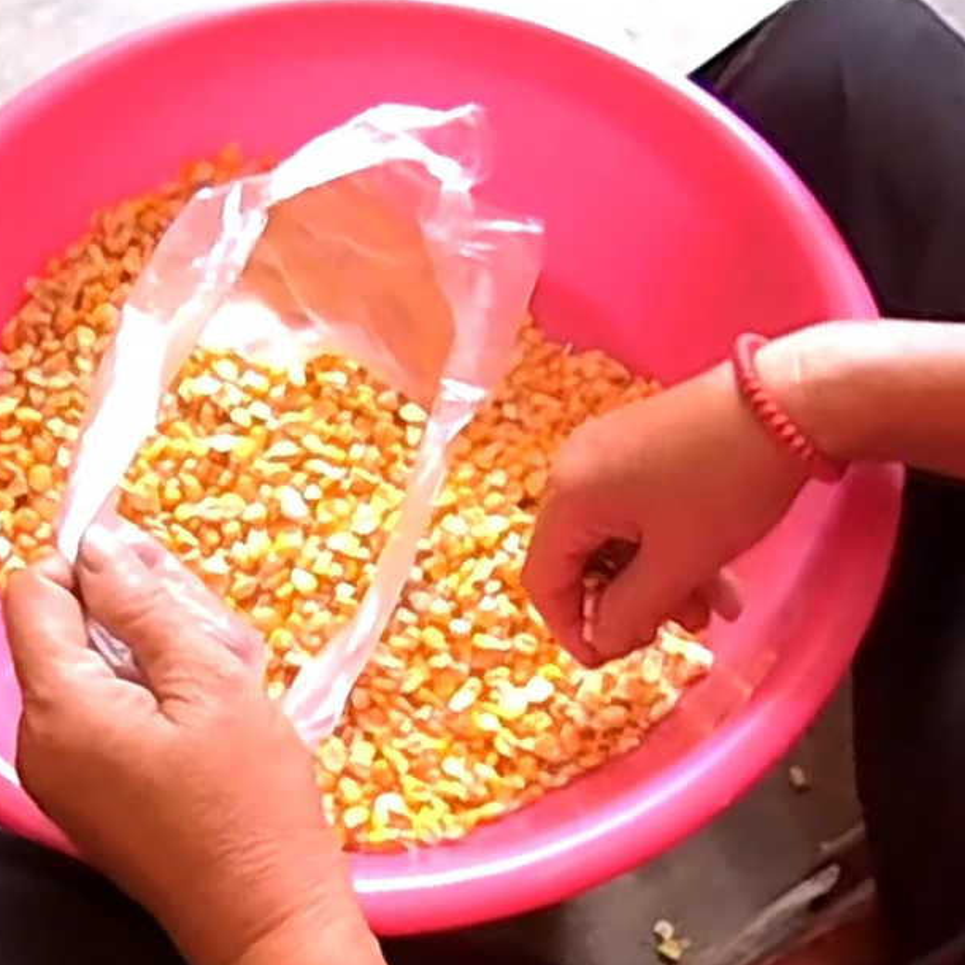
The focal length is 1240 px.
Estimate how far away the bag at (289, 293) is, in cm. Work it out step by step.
Edges: (536, 223), (300, 735)
Physical size ≈ 19.8 cm
Apparent size = √((536 - 300)² + (735 - 223)²) = 564 px
Distance = focal length × physical size / apparent size = 1240 × 19.8 / 564 = 43.5 cm
